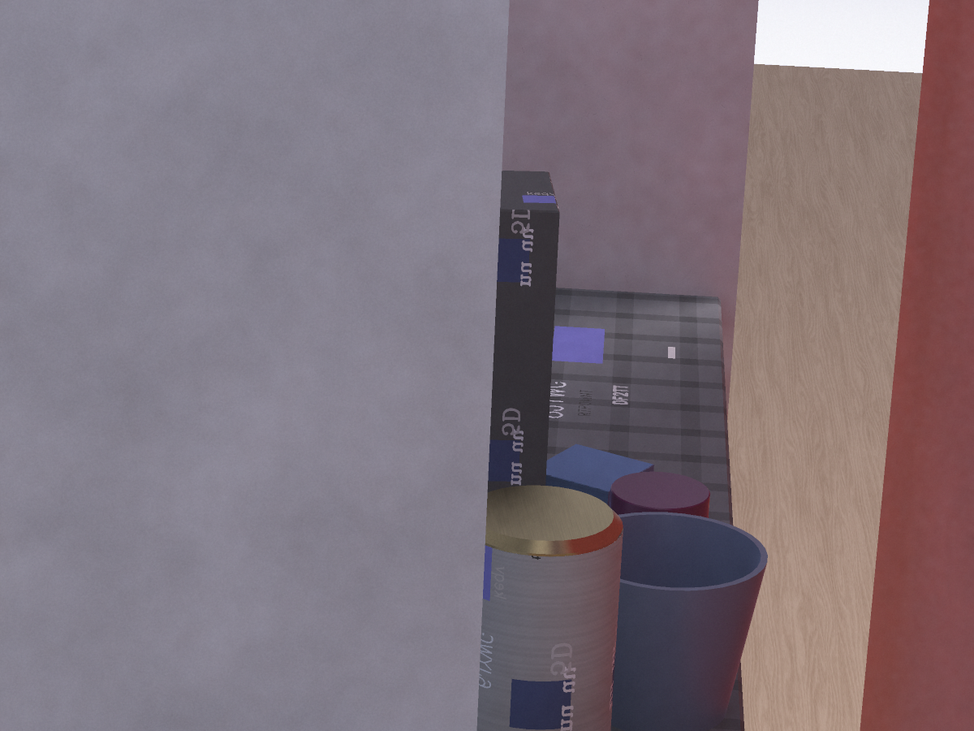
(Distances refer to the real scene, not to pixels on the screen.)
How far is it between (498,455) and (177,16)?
403 millimetres

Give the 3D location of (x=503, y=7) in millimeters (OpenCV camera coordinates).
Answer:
(6, -123, 979)

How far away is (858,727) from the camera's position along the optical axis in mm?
2930

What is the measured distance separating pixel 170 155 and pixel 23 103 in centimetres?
5.3

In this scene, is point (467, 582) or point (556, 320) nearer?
point (467, 582)

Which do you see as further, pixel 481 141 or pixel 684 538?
pixel 684 538

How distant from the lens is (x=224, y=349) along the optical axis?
3.294 ft

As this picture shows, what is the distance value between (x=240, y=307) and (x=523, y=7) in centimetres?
79.1

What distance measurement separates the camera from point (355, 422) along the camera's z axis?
1022 mm

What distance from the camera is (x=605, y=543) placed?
112.6 cm

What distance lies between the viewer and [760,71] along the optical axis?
5.64m

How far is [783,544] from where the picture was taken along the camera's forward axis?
3377mm

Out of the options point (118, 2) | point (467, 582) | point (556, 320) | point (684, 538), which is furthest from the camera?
point (556, 320)

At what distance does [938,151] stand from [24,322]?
2.628 feet

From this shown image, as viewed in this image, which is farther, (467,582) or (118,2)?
(467,582)

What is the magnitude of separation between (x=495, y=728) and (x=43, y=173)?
315 mm

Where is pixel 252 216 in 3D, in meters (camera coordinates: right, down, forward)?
(-0.082, -0.052, 0.989)

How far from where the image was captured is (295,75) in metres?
0.97

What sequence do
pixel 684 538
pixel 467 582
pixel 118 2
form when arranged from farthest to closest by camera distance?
pixel 684 538 > pixel 467 582 > pixel 118 2

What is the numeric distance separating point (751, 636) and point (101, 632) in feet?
7.05

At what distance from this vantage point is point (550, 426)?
62.18 inches

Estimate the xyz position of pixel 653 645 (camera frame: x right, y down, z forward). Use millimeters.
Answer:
(71, 119, 1206)

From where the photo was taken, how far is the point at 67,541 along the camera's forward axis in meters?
1.02
